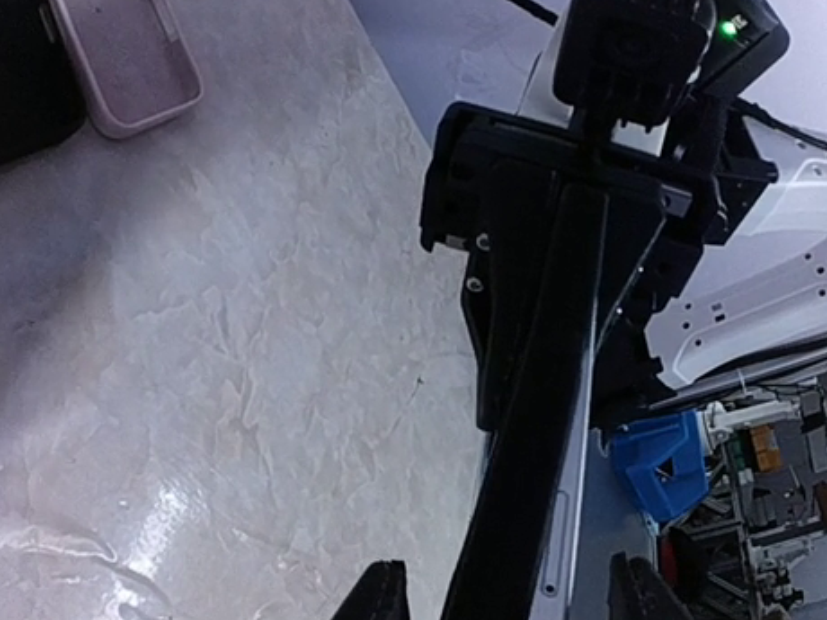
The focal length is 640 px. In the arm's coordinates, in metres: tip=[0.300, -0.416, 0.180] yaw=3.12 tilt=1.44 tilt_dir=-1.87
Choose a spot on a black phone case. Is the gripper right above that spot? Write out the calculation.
Black phone case: pixel (2, 92)
Spot straight below the gripper: (509, 586)
Offset right in the picture: about -0.107 m
Offset up in the picture: about 0.151 m
Picture right, in the arm's axes = (cos(yaw), sin(yaw)) = (cos(3.12), sin(3.12)) = (-1.000, 0.022)
Picture up, in the arm's axes = (-sin(yaw), cos(yaw)) = (-0.022, -1.000)
Move = offset right * picture right + offset up * picture up = -0.107 * (-1.000, 0.022) + 0.151 * (-0.022, -1.000) = (0.104, -0.153) m
New position = tip + move = (0.300, -0.416) + (0.104, -0.153) = (0.404, -0.569) m
Distance to move = sqrt(0.104^2 + (-0.153)^2) = 0.185 m
Lined up (within 0.02 m)? 0.185 >= 0.02, so no
